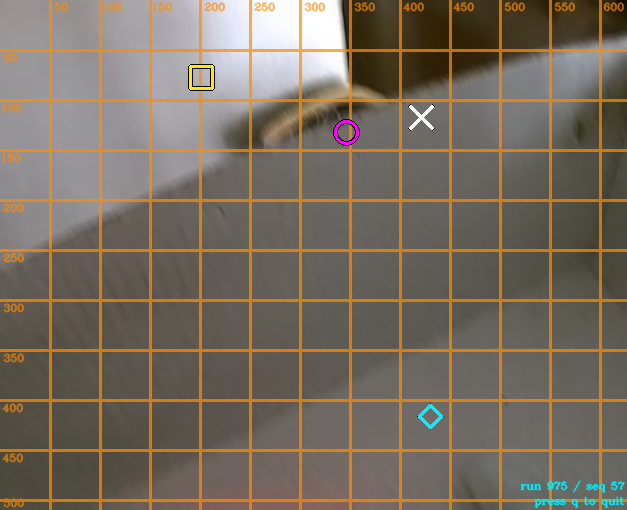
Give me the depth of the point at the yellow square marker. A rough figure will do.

1.05 metres

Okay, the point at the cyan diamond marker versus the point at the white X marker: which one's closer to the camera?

the point at the white X marker

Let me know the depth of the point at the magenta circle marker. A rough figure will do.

0.17 metres

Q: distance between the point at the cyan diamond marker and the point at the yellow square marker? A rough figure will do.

0.91 metres

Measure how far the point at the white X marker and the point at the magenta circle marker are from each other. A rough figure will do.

0.02 metres

